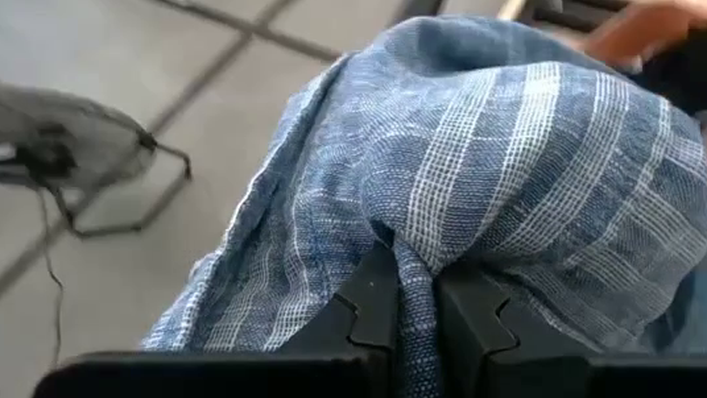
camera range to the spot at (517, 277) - 95 millimetres
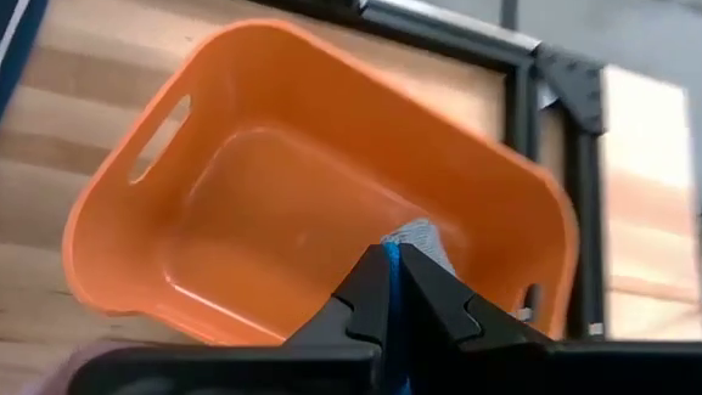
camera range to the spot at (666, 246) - 323 millimetres
